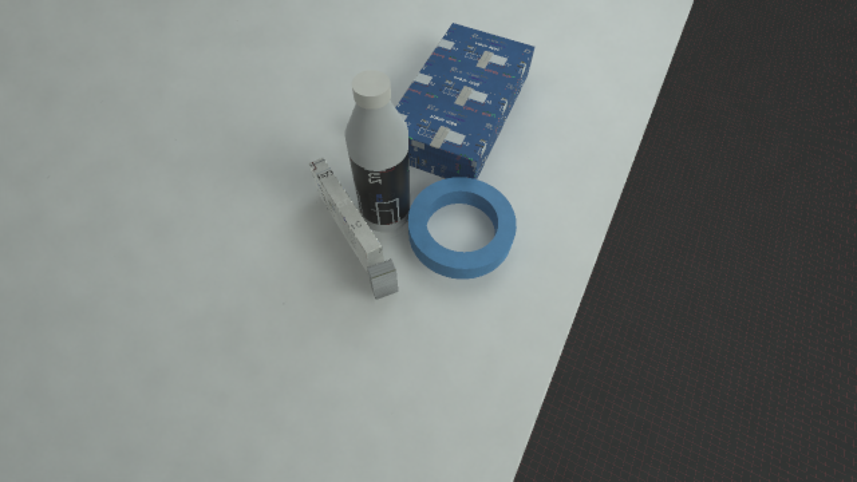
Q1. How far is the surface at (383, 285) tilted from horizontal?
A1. 90 degrees

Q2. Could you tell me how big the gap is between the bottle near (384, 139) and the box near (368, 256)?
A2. 10 mm

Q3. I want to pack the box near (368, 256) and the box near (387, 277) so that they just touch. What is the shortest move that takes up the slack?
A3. 9 mm

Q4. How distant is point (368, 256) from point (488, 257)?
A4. 120 mm

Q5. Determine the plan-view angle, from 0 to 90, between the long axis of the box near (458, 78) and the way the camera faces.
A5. 22 degrees

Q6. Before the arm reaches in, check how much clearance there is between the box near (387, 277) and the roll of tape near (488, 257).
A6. 35 mm

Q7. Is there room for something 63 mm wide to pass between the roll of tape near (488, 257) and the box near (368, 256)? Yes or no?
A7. No

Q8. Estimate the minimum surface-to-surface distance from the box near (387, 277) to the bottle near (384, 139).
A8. 59 mm

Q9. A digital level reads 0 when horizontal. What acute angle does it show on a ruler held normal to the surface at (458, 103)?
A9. 90 degrees

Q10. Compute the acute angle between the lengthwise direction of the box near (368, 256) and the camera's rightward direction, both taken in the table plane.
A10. 58 degrees

